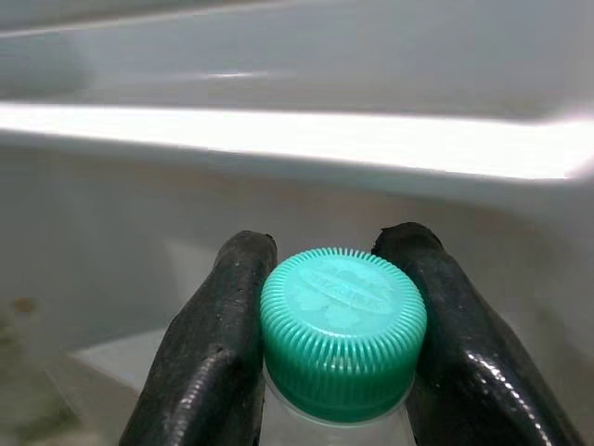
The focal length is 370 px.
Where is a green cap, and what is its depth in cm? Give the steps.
Location: (345, 318)
Edge pixels: (264, 334), (423, 334)
Span in the image = 423 - 264 = 159 px
Physical span ~ 2.8 cm
Depth = focal length * physical span / span in the image = 370 * 2.8 / 159 = 6.5 cm
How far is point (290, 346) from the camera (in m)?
0.061
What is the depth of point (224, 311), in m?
0.062
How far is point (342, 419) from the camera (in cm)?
6.5
